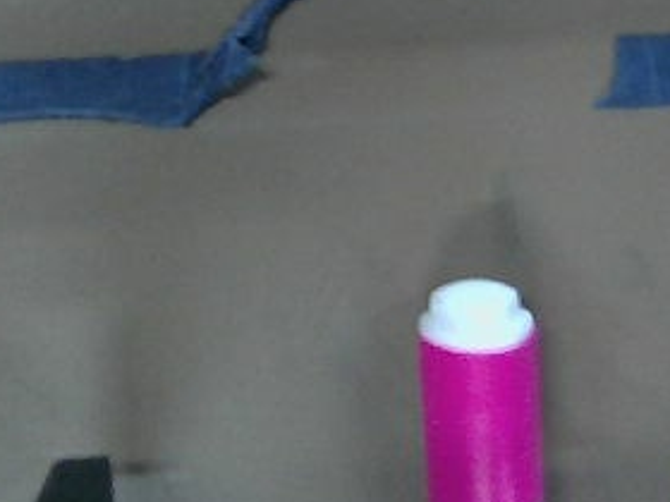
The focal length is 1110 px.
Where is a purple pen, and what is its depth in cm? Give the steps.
Position in the image: (482, 371)
Endpoints: (429, 477), (541, 473)
Span in pixels = sqrt((541 - 429)**2 + (477 - 473)**2) = 112 px
Real span ~ 1.5 cm
Distance = focal length * real span / span in pixels = 1110 * 1.5 / 112 = 14.9 cm
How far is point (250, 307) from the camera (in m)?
0.153
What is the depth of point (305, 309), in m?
0.154
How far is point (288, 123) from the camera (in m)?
0.150
